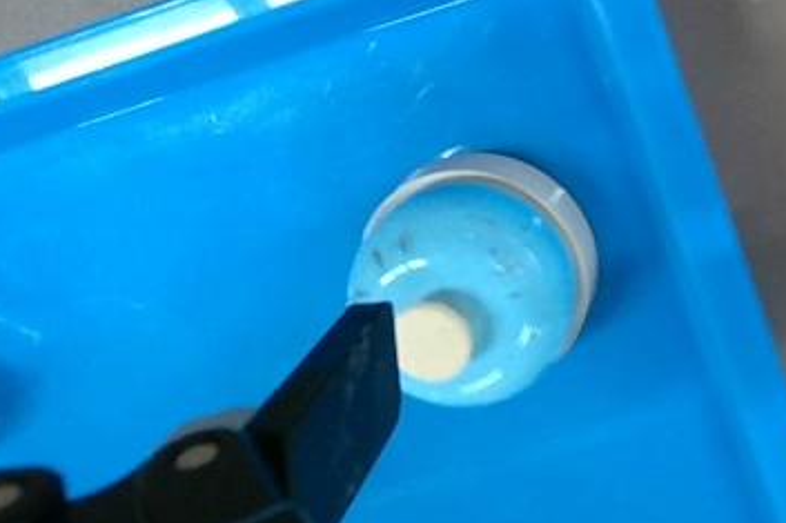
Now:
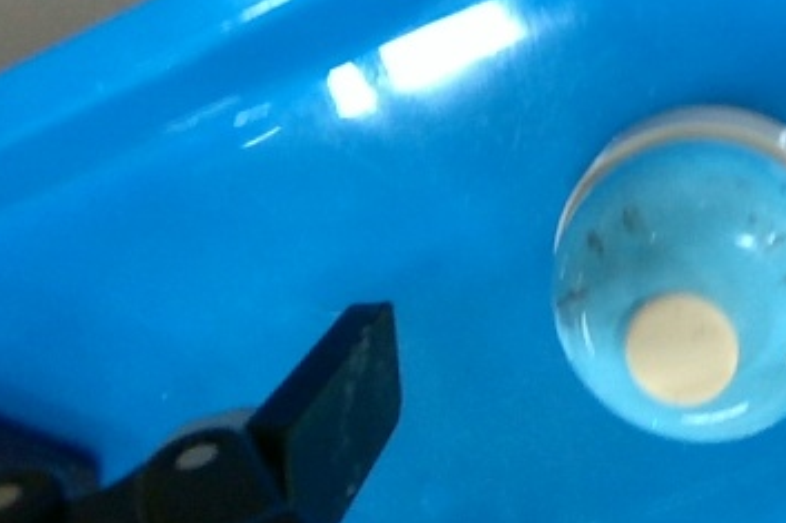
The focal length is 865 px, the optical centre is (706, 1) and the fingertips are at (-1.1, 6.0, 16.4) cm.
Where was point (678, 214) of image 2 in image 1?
[439, 242]
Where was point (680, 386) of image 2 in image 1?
[430, 368]
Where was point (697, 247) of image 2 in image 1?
[450, 267]
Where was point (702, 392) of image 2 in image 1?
[443, 373]
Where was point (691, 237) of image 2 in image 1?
[446, 259]
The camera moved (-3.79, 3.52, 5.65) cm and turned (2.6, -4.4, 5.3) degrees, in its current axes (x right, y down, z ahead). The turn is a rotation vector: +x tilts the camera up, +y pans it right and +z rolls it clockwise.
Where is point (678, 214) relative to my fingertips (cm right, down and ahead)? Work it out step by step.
Same point in image 1: (439, 242)
Lens distortion: small
With the camera's turn undone = (439, 242) rotated by (-2.6, 4.4, -5.3) degrees = (532, 300)
Disparity in x = 532 - 678 = -146 px
Pixels from centre = 532 - 706 = -174 px
Depth = (focal length * move right - pixels from centre * move ahead) / disparity = (865 * (-3.79) - (-174) * 5.65) / (-146) = (-3278.35 - (-983.1)) / (-146) = -2295.25 / (-146) = 15.7 cm
Right of the camera = (x - centre x) * depth / focal length = (678 - 706) * 15.7 / 865 = -0.5 cm
Down from the camera = (y - centre y) * depth / focal length = (214 - 1) * 15.7 / 865 = 3.9 cm
From the fingertips = (right, down, depth) - fingertips = (-0.5, 3.9, 15.7) - (-1.1, 6.0, 16.4) = (0.6, -2.1, -0.7) cm
If I closed now, would that point be between the fingertips? no
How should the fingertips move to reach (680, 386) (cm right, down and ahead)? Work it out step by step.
Same point in image 1: (430, 368)
Lens distortion: small
With the camera's turn undone = (430, 368) rotated by (-2.6, 4.4, -5.3) degrees = (533, 428)
Disparity in x = 533 - 680 = -147 px
Pixels from centre = 533 - 706 = -173 px
Depth = (focal length * move right - pixels from centre * move ahead) / disparity = (865 * (-3.79) - (-173) * 5.65) / (-147) = (-3278.35 - (-977.45)) / (-147) = -2300.9 / (-147) = 15.7 cm
Right of the camera = (x - centre x) * depth / focal length = (680 - 706) * 15.7 / 865 = -0.5 cm
Down from the camera = (y - centre y) * depth / focal length = (386 - 1) * 15.7 / 865 = 7.0 cm
From the fingertips = (right, down, depth) - fingertips = (-0.5, 7.0, 15.7) - (-1.1, 6.0, 16.4) = (0.6, 1.0, -0.7) cm
If I closed now, would that point be between the fingertips? yes
